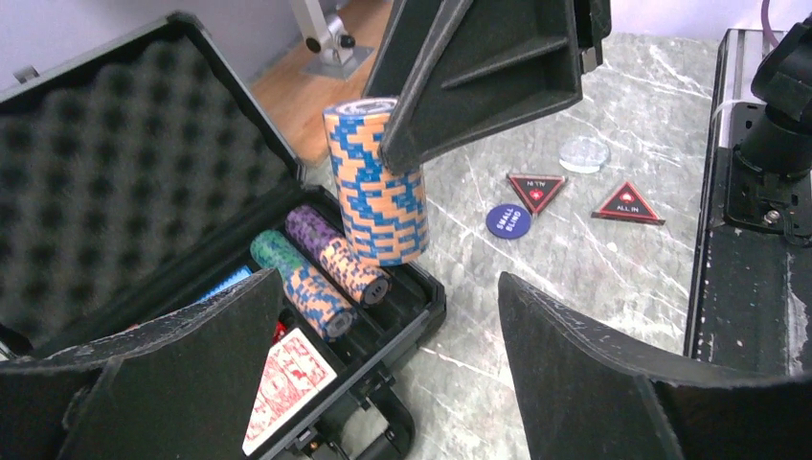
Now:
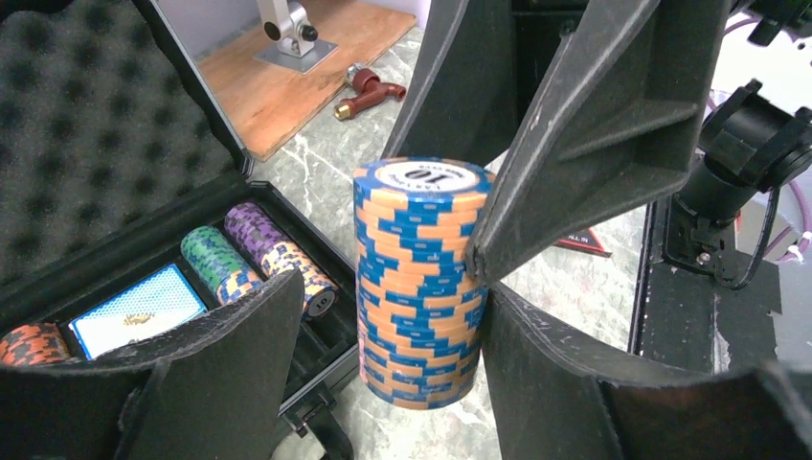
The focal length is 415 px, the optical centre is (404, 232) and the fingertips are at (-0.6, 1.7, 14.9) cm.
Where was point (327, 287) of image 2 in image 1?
[379, 276]
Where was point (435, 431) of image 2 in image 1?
[490, 404]
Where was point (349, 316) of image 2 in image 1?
[403, 302]
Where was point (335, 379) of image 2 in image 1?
[392, 359]
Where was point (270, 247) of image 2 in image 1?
[326, 244]
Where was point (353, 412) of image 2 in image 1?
[413, 388]
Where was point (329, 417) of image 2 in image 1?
[390, 392]
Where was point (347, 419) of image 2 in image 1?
[407, 395]
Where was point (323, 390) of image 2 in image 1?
[381, 369]
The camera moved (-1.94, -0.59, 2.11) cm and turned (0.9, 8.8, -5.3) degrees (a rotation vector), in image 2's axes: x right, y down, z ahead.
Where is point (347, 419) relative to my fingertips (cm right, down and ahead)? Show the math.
Same point in image 1: (407, 395)
Lens distortion: small
Corrected for the turn = (407, 395) rotated by (-0.9, -8.8, 5.3) degrees = (327, 401)
Disparity in x = 327 − 347 = -20 px
Pixels from centre = 327 − 404 = -77 px
Depth = (focal length × move right − pixels from centre × move ahead) / disparity = (415 × (-1.94) − (-77) × 2.11) / (-20) = (-805.1 − (-162.47)) / (-20) = -642.63 / (-20) = 32.1 cm
Right of the camera = (x − centre x) × depth / focal length = (347 − 404) × 32.1 / 415 = -4.4 cm
Down from the camera = (y − centre y) × depth / focal length = (419 − 232) × 32.1 / 415 = 14.5 cm
Offset = (right, down, depth) − fingertips = (-4.4, 14.5, 32.1) − (-0.6, 1.7, 14.9) = (-3.8, 12.8, 17.2) cm
Is that point where the fingertips would close? no
